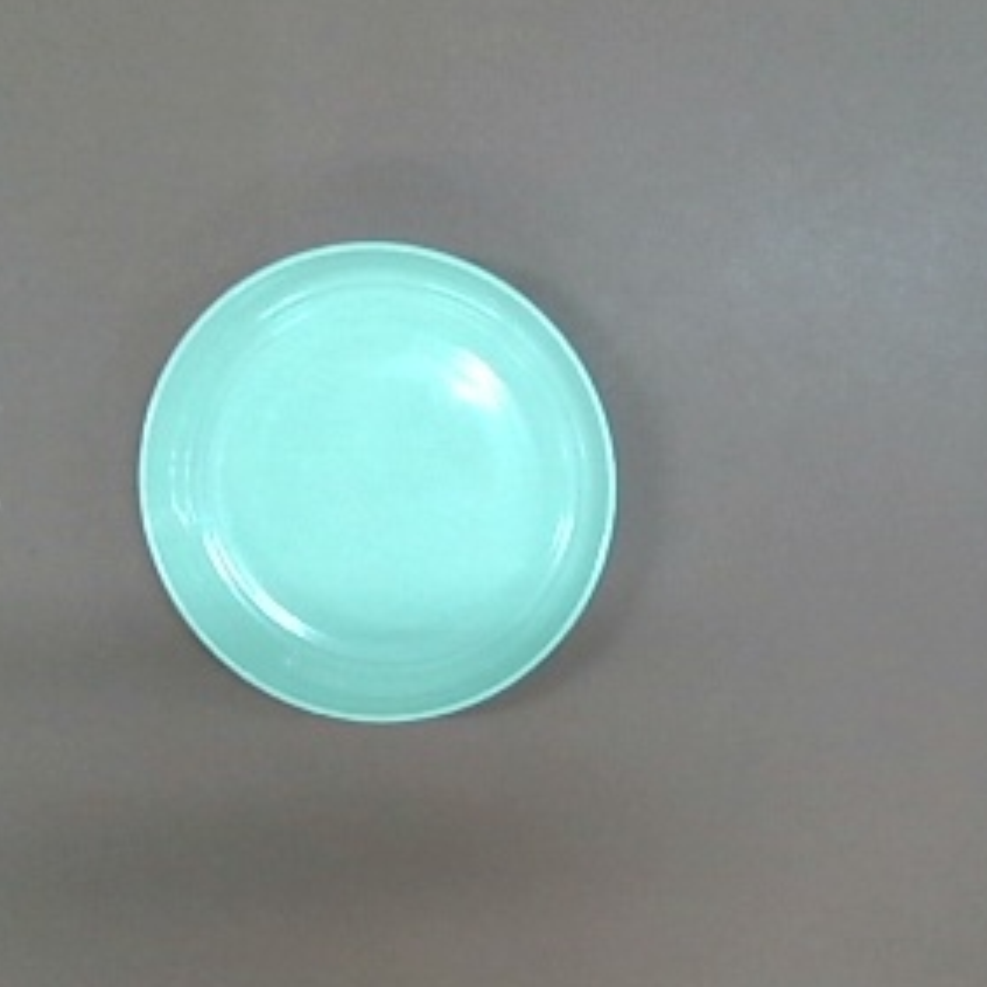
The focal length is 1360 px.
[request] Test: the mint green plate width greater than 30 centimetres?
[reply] no
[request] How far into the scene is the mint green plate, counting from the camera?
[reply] 58.3 centimetres
